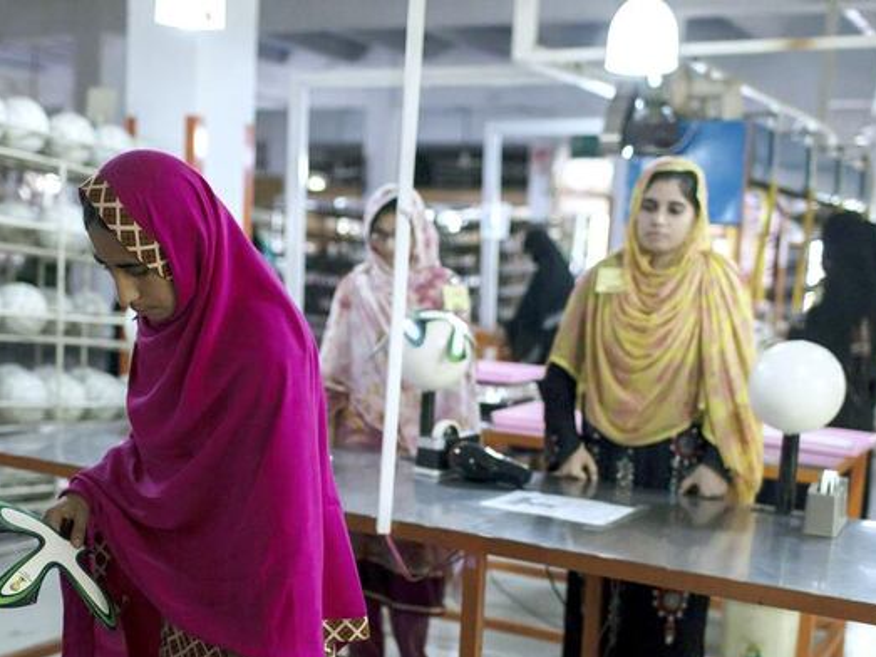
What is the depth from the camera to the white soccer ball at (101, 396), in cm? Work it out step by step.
Edge pixels: (71, 371), (122, 414)
Actual size across the view ~ 30.1 cm
Size in the image = sqrt((122 - 71)**2 + (414 - 371)**2) = 67 px
Focal length ~ 1110 px
Depth = focal length * actual size / size in the image = 1110 * 30.1 / 67 = 498.7 cm
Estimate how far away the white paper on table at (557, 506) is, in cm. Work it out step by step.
Edge pixels: (480, 503), (635, 511)
Actual size across the view ~ 34.8 cm
Size in the image = sqrt((635 - 480)**2 + (511 - 503)**2) = 155 px
Depth = focal length * actual size / size in the image = 1110 * 34.8 / 155 = 249.2 cm
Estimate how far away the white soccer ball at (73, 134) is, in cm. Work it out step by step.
Edge pixels: (72, 111), (73, 161)
Actual size across the view ~ 21.2 cm
Size in the image = sqrt((73 - 72)**2 + (161 - 111)**2) = 50 px
Depth = focal length * actual size / size in the image = 1110 * 21.2 / 50 = 470.6 cm
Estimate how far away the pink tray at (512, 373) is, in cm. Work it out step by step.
Edge pixels: (473, 371), (542, 376)
Actual size across the view ~ 32.3 cm
Size in the image = sqrt((542 - 473)**2 + (376 - 371)**2) = 69 px
Depth = focal length * actual size / size in the image = 1110 * 32.3 / 69 = 519.6 cm
